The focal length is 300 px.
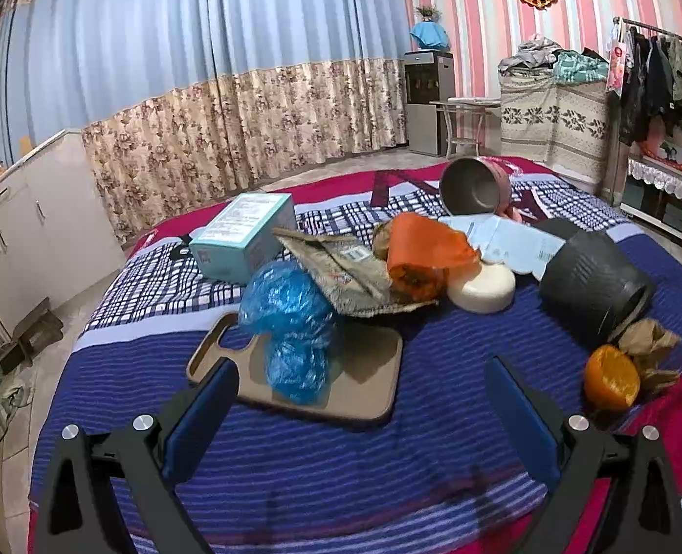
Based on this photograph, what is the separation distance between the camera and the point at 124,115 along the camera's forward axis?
1.44 m

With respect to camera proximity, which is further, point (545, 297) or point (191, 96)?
point (191, 96)

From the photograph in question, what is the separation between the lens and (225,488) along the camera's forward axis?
0.13 metres

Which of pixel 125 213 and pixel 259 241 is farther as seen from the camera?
pixel 125 213

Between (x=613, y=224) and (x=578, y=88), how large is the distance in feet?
5.65

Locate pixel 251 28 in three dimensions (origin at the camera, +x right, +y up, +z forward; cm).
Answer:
(-70.9, 184.7, 160.8)

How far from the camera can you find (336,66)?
7.013ft

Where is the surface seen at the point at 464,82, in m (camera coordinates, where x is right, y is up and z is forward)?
(1.102, 1.782, 2.177)

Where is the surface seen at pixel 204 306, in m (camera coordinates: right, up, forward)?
(-0.126, -0.027, 0.257)

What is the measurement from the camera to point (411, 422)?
15.2cm

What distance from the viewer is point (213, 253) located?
0.883ft

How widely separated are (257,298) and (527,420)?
16.3cm

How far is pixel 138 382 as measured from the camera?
0.623ft

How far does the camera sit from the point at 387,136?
2.71 metres

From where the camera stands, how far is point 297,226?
35.8 cm

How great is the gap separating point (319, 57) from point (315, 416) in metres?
2.67

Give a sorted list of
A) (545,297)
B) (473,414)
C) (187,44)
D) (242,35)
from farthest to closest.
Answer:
(242,35)
(187,44)
(545,297)
(473,414)

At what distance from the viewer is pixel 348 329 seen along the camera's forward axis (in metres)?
0.21

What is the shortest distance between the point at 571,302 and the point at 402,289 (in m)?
0.13

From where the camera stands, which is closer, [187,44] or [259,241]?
[259,241]

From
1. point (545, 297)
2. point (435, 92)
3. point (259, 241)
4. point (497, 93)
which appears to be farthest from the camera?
point (435, 92)

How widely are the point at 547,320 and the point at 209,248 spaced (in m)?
0.30

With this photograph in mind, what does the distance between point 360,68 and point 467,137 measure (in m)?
1.15
